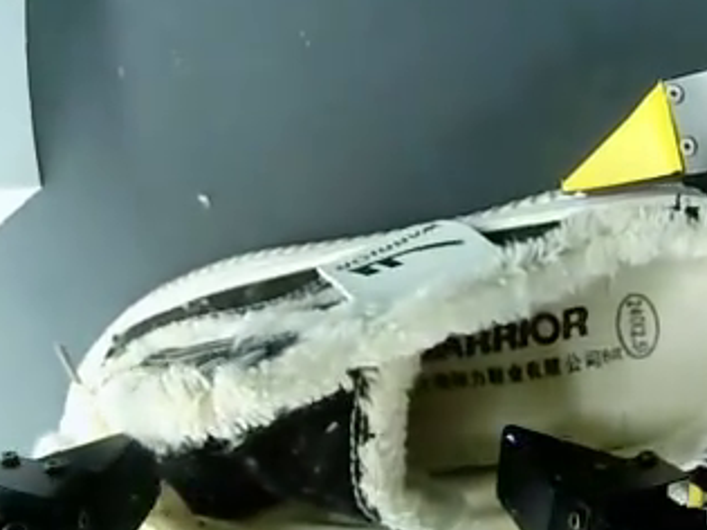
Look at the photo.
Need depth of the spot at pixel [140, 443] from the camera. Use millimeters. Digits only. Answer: 92
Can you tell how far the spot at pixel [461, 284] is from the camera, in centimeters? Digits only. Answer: 7.8
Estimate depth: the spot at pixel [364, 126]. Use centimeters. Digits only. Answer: 15.7
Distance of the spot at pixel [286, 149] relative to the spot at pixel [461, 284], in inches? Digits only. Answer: 4.3
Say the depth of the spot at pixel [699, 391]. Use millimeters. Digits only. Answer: 94
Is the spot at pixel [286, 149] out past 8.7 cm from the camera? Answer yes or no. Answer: yes
